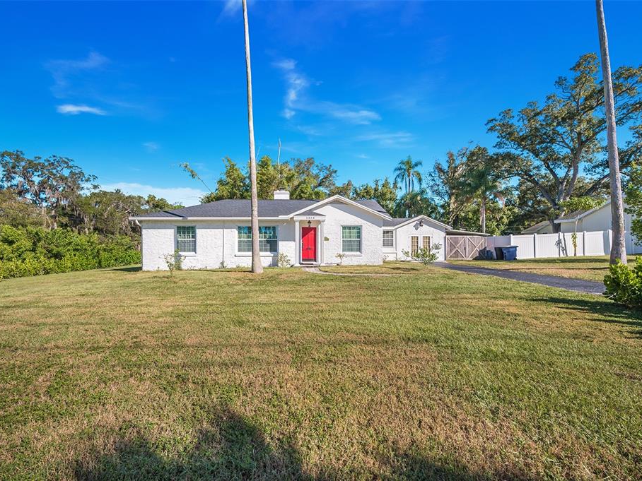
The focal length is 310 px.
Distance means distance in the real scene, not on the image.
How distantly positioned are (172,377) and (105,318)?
3544mm

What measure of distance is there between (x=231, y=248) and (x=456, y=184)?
2618 centimetres

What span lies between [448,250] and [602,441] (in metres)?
23.0

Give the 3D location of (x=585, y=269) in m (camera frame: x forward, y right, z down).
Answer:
(14.10, 11.61, 1.28)

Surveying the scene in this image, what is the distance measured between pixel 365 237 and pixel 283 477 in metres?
15.9

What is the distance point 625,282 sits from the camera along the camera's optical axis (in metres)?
6.57

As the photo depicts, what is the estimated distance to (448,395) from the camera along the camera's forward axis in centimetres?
295

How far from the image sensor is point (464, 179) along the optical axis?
32323 millimetres

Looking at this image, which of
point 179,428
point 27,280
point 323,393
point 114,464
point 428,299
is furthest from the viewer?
point 27,280

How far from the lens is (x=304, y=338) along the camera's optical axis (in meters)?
4.57

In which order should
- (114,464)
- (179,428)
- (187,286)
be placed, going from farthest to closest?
(187,286) → (179,428) → (114,464)

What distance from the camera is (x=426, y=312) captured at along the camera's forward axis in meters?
6.14

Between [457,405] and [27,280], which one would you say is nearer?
[457,405]

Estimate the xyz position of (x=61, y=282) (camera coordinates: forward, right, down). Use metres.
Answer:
(11.38, -9.77, 1.60)

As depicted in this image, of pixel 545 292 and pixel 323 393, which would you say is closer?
pixel 323 393

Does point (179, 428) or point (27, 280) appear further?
point (27, 280)

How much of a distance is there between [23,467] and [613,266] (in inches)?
385

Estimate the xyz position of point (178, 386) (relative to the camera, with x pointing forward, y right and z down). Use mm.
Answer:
(3122, -1455, 1485)

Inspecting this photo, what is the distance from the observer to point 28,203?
1239 inches

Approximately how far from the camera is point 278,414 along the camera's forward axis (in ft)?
8.61

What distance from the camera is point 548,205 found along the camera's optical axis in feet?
126

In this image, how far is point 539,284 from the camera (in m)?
9.75

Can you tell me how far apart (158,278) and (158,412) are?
1046cm
